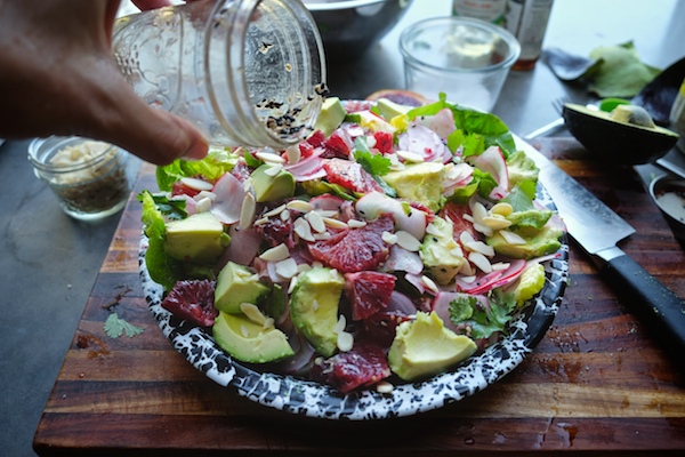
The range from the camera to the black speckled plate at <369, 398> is 46.0 cm.
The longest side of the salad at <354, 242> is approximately 26.5 cm.
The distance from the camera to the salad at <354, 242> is 49.6 cm.
